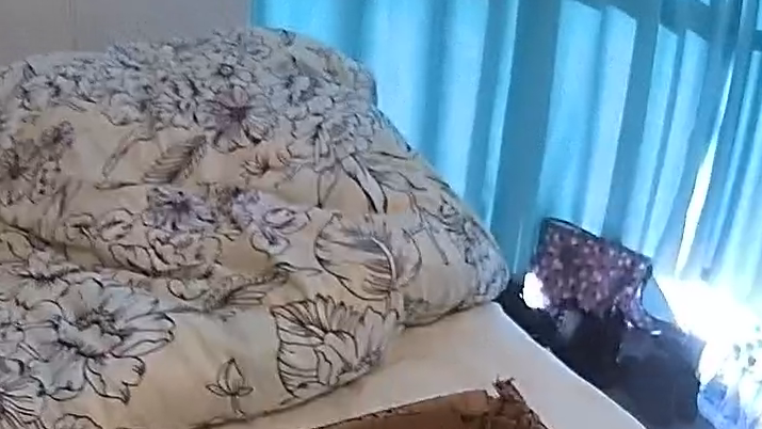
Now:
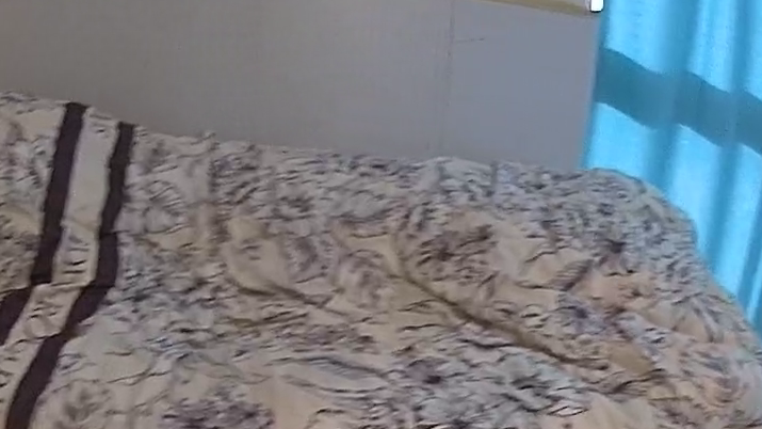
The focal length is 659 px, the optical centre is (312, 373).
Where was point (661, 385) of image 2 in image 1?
[285, 285]
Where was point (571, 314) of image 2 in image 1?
[166, 211]
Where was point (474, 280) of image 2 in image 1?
[47, 194]
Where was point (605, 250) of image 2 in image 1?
[223, 120]
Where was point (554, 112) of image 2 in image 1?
out of view
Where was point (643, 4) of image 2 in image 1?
out of view
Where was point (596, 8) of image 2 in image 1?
out of view
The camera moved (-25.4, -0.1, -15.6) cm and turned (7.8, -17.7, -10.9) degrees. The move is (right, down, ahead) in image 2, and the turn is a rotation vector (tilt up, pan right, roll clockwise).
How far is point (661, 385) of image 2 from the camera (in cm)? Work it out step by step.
Match in image 1: (285, 285)
Lens distortion: too large to triangulate
Depth ≈ 68.6 cm
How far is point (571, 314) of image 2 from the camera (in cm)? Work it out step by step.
Match in image 1: (166, 211)
Lens distortion: too large to triangulate
Depth ≈ 79.3 cm
